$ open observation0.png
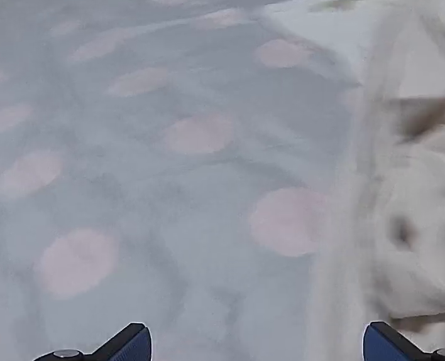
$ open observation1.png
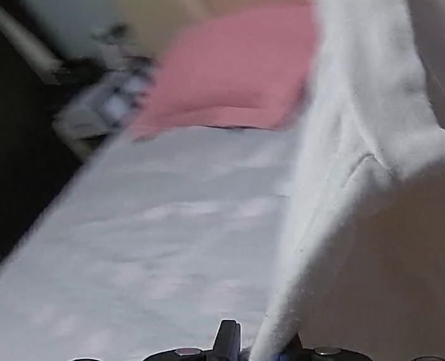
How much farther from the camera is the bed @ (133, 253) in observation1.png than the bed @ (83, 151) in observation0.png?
494 millimeters
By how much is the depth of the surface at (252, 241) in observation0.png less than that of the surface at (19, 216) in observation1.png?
2025 millimeters
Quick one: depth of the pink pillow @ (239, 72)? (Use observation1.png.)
About 1130 millimeters
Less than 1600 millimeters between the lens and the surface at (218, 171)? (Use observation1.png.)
Yes
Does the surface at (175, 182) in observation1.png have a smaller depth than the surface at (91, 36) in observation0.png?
No
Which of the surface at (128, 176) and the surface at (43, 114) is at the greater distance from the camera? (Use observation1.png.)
The surface at (43, 114)
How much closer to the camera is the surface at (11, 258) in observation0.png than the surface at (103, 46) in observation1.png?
1740 millimeters
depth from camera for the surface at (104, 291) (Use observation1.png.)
About 930 millimeters
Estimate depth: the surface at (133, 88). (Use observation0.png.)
About 554 millimeters
